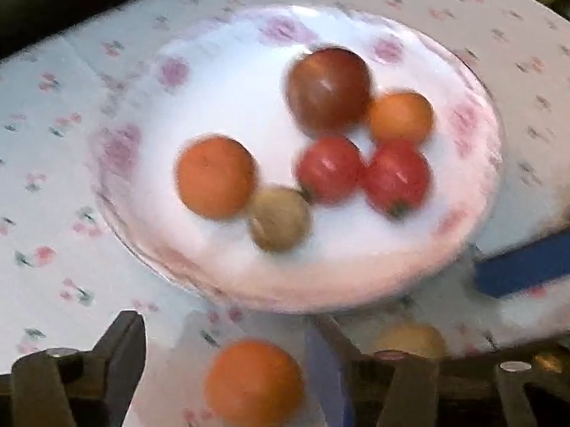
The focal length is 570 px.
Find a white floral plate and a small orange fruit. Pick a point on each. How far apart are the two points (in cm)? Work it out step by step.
White floral plate: pixel (216, 82), depth ~ 29.7 cm
Small orange fruit: pixel (216, 171), depth ~ 23.3 cm
Difference across the image ~ 5.0 cm
Depth difference = 29.7 - 23.3 = 6.4 cm
Straight-line distance = sqrt(difference across the image**2 + depth difference**2) = sqrt(5.0**2 + 6.4**2) = 8.1 cm
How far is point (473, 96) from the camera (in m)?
0.244
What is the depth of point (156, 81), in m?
0.285
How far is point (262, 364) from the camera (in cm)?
18.5
